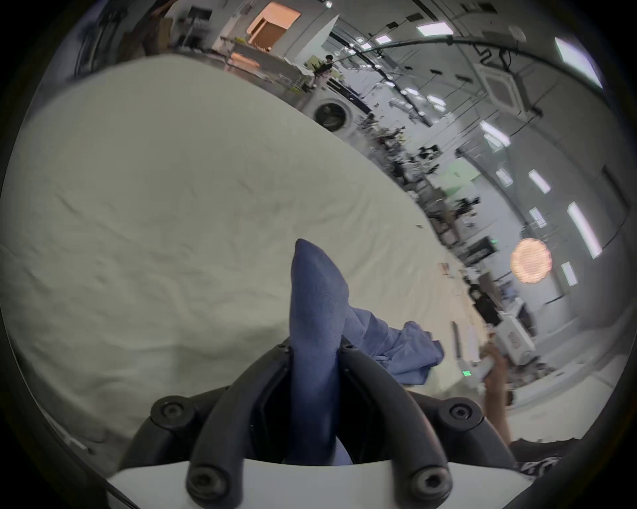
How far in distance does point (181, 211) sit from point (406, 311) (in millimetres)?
508

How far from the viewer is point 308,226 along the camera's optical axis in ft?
1.173

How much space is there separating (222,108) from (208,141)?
210 millimetres

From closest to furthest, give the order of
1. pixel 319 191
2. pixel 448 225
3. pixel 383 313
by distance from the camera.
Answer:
1. pixel 383 313
2. pixel 319 191
3. pixel 448 225

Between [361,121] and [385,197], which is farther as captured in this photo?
[361,121]

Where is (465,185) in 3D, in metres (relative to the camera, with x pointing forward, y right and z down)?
(4.022, 4.128, -1.972)

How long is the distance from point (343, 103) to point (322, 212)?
1881mm

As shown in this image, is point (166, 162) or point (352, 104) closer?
point (166, 162)

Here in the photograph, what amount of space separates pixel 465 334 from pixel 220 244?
1044 mm

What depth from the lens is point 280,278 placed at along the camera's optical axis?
0.264 metres

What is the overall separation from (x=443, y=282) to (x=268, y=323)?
2.828 feet

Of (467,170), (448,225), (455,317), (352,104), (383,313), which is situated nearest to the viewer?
(383,313)

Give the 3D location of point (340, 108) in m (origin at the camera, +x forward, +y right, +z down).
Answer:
(1.597, 0.229, -1.561)

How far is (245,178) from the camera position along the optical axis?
1.025ft

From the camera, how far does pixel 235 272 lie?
0.736 feet

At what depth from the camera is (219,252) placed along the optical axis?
0.223m

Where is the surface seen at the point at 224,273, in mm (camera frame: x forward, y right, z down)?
(214, -117, 23)

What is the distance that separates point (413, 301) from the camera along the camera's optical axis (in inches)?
18.98

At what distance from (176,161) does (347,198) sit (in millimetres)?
434

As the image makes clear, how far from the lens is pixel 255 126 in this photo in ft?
1.408

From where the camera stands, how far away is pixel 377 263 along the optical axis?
0.448 m

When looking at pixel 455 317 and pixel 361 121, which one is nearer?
pixel 455 317

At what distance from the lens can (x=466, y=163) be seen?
13.541 feet
